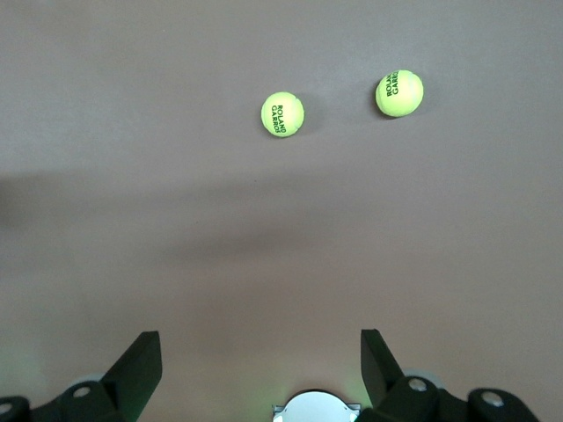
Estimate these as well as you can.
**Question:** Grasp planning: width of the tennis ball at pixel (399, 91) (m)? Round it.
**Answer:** 0.07

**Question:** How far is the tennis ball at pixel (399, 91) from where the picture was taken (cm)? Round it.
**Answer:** 49

